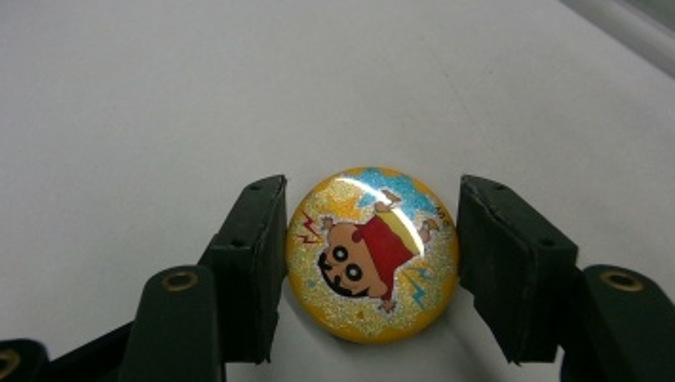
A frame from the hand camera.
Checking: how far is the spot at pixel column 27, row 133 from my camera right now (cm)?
Around 13.7 centimeters
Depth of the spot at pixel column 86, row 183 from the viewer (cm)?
Around 12.8 centimeters
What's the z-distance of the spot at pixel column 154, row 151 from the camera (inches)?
Around 5.2 inches
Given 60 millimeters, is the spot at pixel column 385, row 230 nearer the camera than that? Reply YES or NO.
NO
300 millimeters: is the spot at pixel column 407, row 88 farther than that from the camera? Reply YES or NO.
NO
